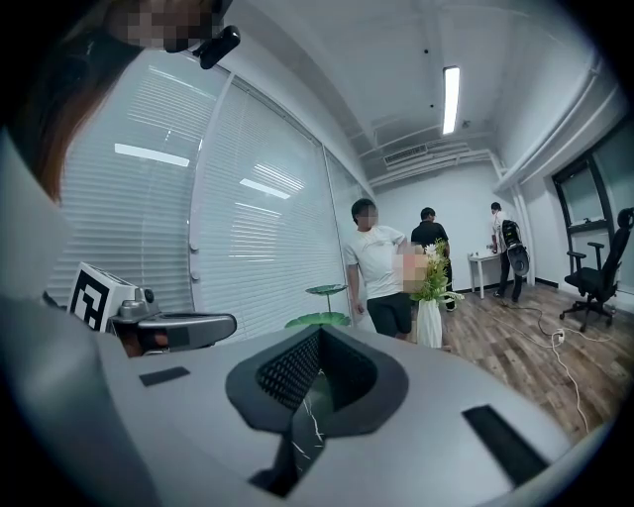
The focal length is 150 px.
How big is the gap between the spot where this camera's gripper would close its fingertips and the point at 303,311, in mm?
796

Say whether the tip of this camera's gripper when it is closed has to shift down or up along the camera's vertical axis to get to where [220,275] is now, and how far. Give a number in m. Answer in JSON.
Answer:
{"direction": "down", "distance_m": 0.037}

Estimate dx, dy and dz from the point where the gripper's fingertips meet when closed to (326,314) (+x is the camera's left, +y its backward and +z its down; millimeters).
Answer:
(-29, -408, 172)

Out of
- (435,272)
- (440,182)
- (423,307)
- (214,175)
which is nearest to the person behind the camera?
(435,272)

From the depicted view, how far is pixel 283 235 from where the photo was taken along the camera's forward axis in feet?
2.662

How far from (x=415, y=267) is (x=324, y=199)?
1.068 meters

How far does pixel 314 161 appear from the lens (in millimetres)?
1247

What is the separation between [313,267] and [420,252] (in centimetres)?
72.7

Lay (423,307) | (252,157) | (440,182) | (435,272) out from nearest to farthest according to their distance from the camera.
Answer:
(435,272), (423,307), (252,157), (440,182)

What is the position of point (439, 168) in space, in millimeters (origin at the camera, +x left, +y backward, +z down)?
(-2652, -2561, -1856)

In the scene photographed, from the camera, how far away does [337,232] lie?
133.7 centimetres

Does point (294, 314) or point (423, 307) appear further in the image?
point (294, 314)

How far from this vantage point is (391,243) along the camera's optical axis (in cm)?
130.1

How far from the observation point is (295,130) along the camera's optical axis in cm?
108.5

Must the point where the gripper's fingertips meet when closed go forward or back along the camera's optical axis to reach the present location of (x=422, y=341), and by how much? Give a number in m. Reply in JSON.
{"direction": "forward", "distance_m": 0.229}

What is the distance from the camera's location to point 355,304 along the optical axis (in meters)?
1.276

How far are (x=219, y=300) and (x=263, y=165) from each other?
72.4 centimetres

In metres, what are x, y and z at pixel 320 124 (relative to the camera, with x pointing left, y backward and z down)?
(-0.002, -1.493, -1.551)

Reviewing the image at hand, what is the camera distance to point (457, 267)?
2.503 meters

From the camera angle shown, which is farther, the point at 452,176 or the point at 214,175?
the point at 452,176

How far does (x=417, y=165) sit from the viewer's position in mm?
2481

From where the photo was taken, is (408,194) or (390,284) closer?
(390,284)

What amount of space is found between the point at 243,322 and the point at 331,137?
2.196 meters

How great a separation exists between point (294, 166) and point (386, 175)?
2.694m

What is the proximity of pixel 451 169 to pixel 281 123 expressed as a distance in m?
3.591

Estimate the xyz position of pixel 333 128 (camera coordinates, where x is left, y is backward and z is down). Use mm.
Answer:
(-195, -1862, -1853)

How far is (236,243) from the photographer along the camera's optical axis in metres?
0.576
